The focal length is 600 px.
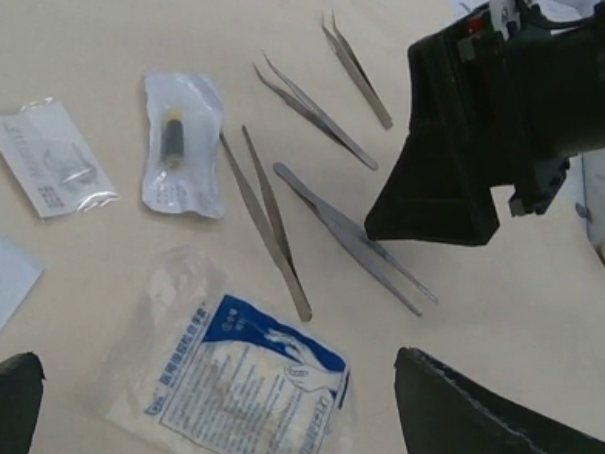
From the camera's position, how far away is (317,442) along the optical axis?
29.4cm

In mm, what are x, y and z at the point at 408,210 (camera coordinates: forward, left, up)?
(331, -56, 8)

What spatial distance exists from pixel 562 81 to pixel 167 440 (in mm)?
233

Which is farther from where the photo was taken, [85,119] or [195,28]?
[195,28]

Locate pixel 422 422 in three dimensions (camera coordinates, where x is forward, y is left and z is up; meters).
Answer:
(0.128, -0.025, -0.041)

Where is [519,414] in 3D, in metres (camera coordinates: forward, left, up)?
(0.102, -0.036, -0.032)

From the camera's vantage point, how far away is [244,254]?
13.48 inches

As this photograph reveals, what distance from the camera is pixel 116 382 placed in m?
0.263

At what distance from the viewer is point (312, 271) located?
36.2 centimetres

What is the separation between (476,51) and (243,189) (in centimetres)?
15.7

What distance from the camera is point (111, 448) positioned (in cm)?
24.7

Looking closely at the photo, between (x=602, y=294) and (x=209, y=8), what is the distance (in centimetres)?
38.9

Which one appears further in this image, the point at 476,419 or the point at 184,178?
the point at 184,178

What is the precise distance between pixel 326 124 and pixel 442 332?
0.167 meters

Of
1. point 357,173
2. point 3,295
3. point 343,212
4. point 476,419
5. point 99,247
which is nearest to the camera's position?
point 476,419

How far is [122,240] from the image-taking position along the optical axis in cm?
30.5

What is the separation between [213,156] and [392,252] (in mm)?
135

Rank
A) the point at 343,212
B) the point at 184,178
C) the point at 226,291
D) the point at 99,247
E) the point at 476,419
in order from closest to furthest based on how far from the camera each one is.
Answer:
the point at 476,419, the point at 99,247, the point at 226,291, the point at 184,178, the point at 343,212

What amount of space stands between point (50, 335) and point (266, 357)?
105mm

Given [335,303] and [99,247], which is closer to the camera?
[99,247]

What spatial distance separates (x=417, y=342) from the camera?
37.5 cm

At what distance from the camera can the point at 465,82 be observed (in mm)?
281

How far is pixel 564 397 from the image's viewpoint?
1.370 ft
